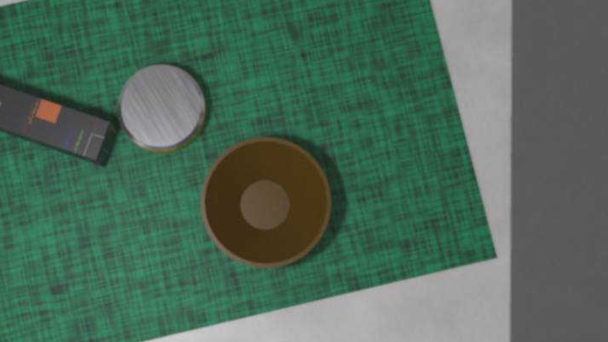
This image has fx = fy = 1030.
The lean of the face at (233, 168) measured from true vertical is 36°.
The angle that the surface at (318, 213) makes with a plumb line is 33°.
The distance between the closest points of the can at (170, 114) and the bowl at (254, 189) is 4 cm.
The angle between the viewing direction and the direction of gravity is 6°.
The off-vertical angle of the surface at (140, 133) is 90°.
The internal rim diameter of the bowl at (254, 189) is 12 cm.
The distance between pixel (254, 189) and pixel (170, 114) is 11 cm.
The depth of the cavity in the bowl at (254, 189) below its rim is 5 cm.
